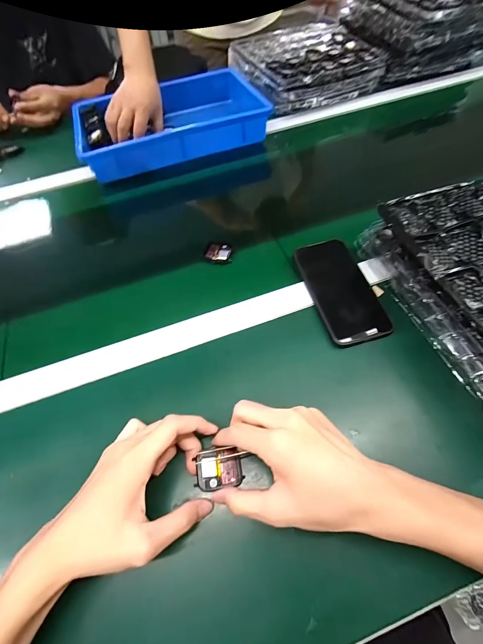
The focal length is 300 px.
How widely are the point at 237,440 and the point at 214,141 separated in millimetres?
568

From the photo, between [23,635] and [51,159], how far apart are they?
0.840 metres

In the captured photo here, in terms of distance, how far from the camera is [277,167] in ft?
3.500

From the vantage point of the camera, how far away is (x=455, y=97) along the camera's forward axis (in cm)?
80.1

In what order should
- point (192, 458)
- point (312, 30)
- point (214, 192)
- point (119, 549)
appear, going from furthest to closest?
point (214, 192) → point (312, 30) → point (192, 458) → point (119, 549)

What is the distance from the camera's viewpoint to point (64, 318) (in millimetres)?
408

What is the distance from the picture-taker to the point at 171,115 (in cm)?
71.6

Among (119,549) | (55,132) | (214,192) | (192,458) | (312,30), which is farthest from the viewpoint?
(214,192)

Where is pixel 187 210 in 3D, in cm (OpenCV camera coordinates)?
(-23.2, -47.5, 126.9)

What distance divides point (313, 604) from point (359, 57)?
927 millimetres

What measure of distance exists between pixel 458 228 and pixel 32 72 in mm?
1069

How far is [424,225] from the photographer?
35.1 cm

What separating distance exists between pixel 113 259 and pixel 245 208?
2.161ft

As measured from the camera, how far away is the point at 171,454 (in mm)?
300

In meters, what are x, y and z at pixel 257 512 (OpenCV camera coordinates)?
(0.013, 0.159, 0.249)

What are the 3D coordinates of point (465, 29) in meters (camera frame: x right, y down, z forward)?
(0.505, -0.660, 0.669)

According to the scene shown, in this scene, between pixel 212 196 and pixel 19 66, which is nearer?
pixel 19 66

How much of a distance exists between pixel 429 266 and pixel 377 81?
638 millimetres

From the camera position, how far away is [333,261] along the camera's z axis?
1.269 ft

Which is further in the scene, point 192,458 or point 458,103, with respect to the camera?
point 458,103

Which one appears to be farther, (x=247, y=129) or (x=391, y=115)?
(x=391, y=115)

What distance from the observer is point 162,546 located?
0.791ft

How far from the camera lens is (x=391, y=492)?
23.4 centimetres
